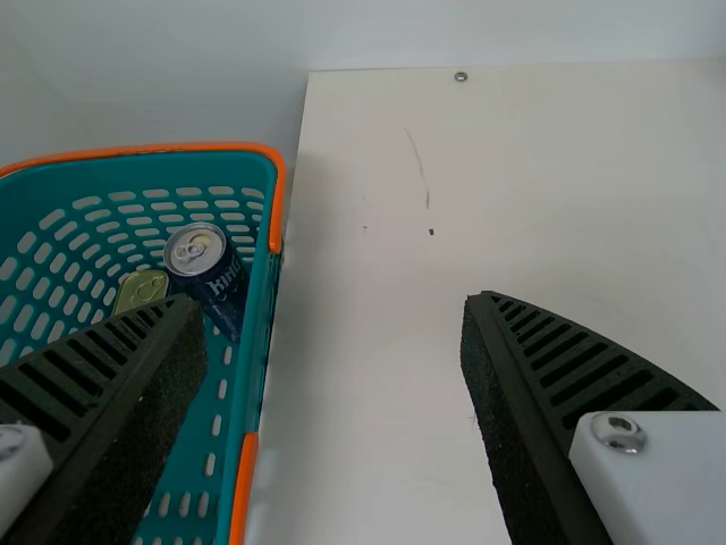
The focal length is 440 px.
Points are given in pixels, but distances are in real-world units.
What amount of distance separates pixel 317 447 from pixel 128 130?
50.0cm

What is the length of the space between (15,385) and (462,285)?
1.032ft

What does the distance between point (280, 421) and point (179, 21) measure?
0.42 metres

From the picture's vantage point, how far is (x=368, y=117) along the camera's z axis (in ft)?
1.52

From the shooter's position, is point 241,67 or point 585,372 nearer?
point 585,372

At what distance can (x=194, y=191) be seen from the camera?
1.436ft

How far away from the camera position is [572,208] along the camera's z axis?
388mm

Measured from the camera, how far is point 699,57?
0.47 meters

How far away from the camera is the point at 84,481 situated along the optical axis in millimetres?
63

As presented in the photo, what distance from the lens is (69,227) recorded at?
44.2 centimetres

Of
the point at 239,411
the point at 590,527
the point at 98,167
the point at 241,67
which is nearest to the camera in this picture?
the point at 590,527

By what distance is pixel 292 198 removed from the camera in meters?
0.41

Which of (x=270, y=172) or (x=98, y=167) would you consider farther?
(x=98, y=167)

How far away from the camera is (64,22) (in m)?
0.46

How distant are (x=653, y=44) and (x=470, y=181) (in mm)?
266

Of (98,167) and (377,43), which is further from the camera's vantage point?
(377,43)

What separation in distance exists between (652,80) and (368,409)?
0.45m

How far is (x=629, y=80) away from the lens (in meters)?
0.46

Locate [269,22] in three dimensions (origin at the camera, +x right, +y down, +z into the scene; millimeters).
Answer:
(-98, -254, 458)

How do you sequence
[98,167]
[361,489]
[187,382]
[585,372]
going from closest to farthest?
1. [585,372]
2. [187,382]
3. [361,489]
4. [98,167]

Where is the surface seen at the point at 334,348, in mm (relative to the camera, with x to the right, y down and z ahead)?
(-22, 63, 340)

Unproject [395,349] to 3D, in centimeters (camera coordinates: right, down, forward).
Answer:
(2.4, 6.3, 33.6)

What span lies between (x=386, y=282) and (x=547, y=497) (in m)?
0.30
